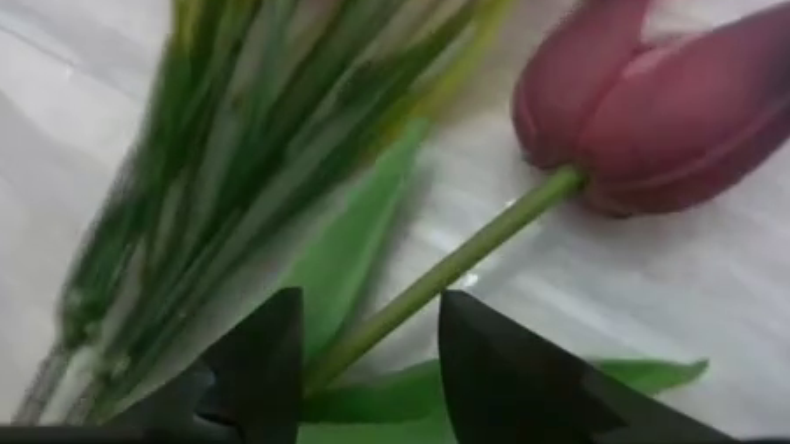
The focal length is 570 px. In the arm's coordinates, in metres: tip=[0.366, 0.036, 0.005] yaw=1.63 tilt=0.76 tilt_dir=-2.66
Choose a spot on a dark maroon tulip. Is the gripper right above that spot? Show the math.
Dark maroon tulip: pixel (687, 86)
Going straight down, the gripper lands at: (377, 308)
Offset right in the image ~ 0.050 m
Offset up in the image ~ 0.023 m
Image right, in the arm's axes = (cos(yaw), sin(yaw)) = (cos(1.63), sin(1.63)) = (-0.059, 0.998)
Image up, in the arm's axes = (-sin(yaw), cos(yaw)) = (-0.998, -0.059)
Move = offset right * image right + offset up * image up = 0.050 * (-0.059, 0.998) + 0.023 * (-0.998, -0.059) = (-0.026, 0.049) m
Goal = tip + move = (0.366, 0.036) + (-0.026, 0.049) = (0.340, 0.085) m
Distance to move = sqrt((-0.026)**2 + 0.049**2) = 0.055 m
Lined up (within 0.02 m)? 0.055 >= 0.02, so no
